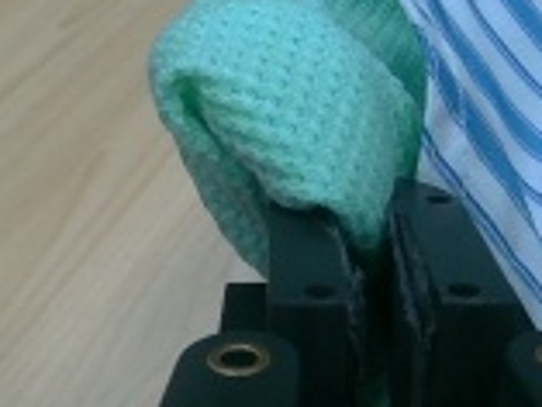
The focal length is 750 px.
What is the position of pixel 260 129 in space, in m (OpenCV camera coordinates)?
(-0.001, -0.009, 0.091)

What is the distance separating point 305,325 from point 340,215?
2.0 centimetres

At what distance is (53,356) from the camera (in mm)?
234

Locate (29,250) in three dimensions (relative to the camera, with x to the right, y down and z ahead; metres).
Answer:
(-0.082, 0.016, 0.259)

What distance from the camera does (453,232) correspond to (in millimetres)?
89

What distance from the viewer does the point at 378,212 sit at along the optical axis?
95 millimetres

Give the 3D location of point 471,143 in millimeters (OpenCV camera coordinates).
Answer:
(30, -9, 111)

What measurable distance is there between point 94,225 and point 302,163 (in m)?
0.18

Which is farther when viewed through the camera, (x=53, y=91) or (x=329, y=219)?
(x=53, y=91)

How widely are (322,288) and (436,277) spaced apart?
0.01m

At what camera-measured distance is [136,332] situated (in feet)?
0.77

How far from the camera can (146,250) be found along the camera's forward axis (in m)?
0.25

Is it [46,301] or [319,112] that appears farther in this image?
[46,301]

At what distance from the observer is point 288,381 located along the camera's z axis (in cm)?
6.8

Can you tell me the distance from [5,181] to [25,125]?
0.03 m

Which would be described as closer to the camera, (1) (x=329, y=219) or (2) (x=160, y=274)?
(1) (x=329, y=219)

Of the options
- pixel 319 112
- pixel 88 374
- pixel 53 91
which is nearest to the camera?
pixel 319 112

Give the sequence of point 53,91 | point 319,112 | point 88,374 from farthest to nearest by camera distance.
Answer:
point 53,91 → point 88,374 → point 319,112

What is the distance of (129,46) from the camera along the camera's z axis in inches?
12.06

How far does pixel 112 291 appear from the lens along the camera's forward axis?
0.24 m

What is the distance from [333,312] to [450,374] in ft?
0.04

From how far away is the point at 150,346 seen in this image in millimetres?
230

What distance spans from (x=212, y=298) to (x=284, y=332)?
160 millimetres
